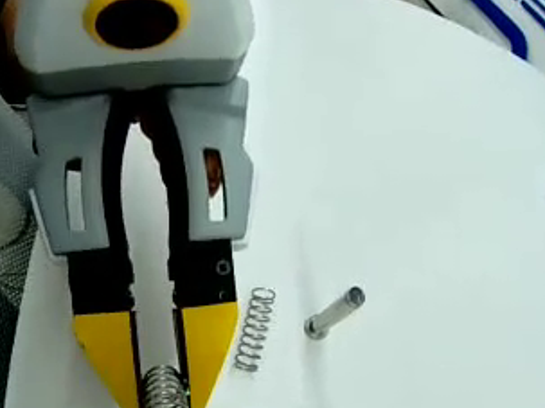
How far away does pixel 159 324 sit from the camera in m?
0.214

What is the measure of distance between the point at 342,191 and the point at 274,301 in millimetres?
118

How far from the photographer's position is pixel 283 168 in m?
0.313

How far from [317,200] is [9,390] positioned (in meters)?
0.257

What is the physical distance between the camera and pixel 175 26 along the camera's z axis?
95mm

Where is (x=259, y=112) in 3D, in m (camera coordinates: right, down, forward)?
(-0.009, -0.084, 0.345)

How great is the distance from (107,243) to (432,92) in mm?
478

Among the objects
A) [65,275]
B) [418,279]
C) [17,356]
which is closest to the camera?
[17,356]

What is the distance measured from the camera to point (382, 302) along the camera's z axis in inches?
10.54

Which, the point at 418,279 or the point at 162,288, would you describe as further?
the point at 418,279

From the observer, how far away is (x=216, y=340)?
0.126 meters

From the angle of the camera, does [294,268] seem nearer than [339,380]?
No

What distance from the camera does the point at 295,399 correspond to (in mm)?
212

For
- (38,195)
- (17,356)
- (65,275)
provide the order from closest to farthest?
(38,195), (17,356), (65,275)

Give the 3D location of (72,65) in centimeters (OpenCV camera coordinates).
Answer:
(-5.9, -4.6, 10.2)

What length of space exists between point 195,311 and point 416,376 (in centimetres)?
19.8

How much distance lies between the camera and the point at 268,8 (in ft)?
1.592

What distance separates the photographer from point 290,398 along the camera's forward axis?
0.694 ft

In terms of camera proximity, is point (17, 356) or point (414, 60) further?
point (414, 60)

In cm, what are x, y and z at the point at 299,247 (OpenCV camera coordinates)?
(2.0, 3.1, 27.4)

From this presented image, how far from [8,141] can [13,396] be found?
17.5cm

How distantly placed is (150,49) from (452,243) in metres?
0.309

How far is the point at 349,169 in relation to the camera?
333 millimetres
